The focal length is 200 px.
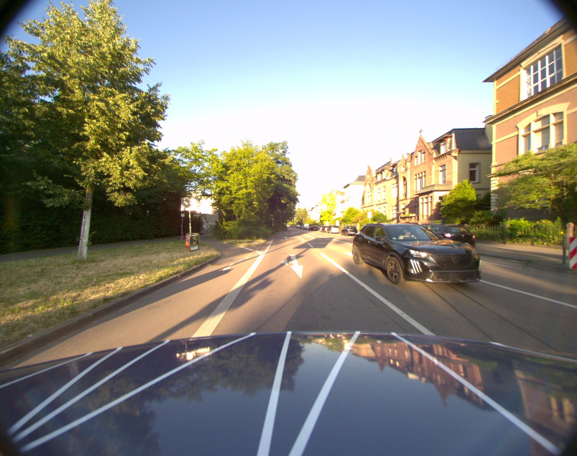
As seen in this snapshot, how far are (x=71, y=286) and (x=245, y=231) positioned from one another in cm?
1619

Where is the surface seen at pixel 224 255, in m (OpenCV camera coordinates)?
(-3.96, 1.50, 12.31)

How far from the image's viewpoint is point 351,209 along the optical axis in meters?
46.3

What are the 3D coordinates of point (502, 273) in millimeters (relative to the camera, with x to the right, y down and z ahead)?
(7181, 1445, 6848)

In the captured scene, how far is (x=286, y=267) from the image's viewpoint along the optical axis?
819 cm

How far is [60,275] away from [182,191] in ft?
74.6

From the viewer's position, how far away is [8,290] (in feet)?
15.6

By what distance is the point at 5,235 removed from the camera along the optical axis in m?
11.6

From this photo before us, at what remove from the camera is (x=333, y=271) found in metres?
7.21

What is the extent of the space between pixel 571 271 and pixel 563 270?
1131 millimetres

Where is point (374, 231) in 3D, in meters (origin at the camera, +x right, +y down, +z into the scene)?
(2.74, 0.05, 6.53)

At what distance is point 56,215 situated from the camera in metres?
14.3

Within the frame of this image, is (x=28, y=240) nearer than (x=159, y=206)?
Yes

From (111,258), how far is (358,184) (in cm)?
5995

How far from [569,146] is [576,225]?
5.41 meters

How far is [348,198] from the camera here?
204 ft

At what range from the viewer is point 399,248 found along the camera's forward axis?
526cm

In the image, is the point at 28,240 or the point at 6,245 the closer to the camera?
the point at 6,245

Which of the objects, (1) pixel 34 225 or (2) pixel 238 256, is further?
(1) pixel 34 225

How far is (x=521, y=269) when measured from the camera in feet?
25.2

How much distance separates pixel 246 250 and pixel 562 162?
1849 centimetres

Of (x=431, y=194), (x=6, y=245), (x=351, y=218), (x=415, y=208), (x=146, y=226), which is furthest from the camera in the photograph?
(x=351, y=218)

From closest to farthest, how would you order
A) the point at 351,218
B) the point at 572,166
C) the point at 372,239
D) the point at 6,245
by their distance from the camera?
1. the point at 372,239
2. the point at 572,166
3. the point at 6,245
4. the point at 351,218
